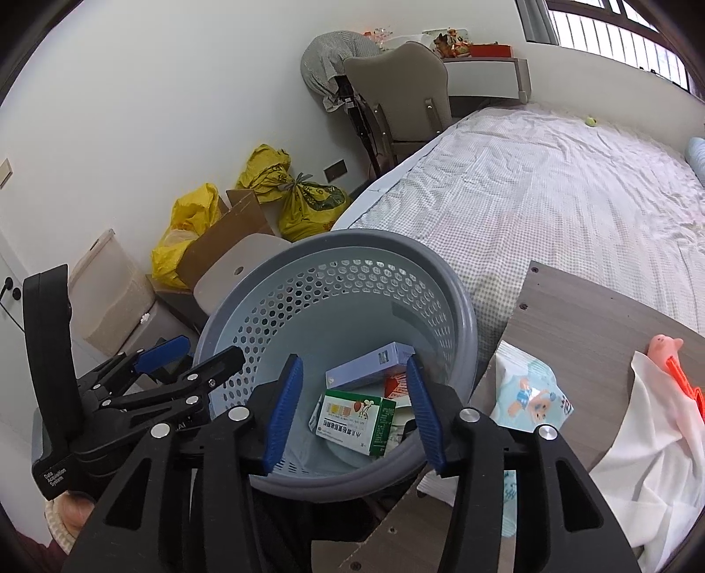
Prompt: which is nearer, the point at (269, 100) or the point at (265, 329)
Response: point at (265, 329)

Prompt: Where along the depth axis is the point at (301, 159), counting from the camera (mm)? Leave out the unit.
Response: 1288

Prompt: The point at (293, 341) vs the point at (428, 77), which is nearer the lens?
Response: point at (293, 341)

